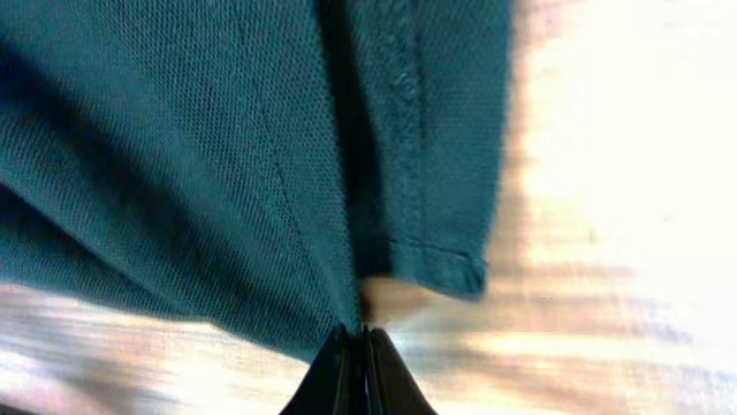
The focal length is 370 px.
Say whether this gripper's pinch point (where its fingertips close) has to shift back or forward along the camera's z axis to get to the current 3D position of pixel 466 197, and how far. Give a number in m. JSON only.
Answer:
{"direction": "back", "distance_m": 0.028}

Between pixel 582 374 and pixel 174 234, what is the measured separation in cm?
10.9

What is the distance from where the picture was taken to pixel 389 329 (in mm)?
99

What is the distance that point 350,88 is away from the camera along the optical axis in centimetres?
6.3

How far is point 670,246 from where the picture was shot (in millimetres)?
62

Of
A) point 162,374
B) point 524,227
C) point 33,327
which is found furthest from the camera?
point 33,327

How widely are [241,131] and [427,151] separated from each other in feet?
0.13

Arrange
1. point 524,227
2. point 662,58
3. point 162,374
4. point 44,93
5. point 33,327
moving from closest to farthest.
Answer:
1. point 662,58
2. point 524,227
3. point 44,93
4. point 162,374
5. point 33,327

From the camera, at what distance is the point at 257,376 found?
0.470 ft

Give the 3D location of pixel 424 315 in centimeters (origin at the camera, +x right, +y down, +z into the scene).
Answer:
(1.5, 2.7, 9.2)

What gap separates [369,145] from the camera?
0.07 metres

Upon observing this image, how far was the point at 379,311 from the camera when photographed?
0.10 meters

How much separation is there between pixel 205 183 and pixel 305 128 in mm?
34

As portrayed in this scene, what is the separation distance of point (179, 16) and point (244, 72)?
0.02m

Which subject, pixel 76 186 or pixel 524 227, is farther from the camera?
pixel 76 186

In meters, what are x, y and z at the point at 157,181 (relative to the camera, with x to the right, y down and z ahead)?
(-0.054, -0.006, 0.096)

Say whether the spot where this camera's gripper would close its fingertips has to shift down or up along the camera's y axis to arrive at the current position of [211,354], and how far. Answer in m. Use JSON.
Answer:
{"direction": "down", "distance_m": 0.023}

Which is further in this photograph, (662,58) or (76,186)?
(76,186)

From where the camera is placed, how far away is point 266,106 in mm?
71

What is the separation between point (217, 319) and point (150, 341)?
6.7 centimetres

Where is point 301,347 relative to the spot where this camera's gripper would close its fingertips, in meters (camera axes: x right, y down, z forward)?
(-0.019, 0.008, 0.018)

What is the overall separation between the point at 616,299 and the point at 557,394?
36mm

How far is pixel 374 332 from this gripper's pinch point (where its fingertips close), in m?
0.01

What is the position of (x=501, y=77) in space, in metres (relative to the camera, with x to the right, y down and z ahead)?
(0.020, -0.019, 0.055)

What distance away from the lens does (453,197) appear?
0.07 m

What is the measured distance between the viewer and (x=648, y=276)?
0.217 feet

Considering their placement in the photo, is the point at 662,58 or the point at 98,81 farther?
the point at 98,81
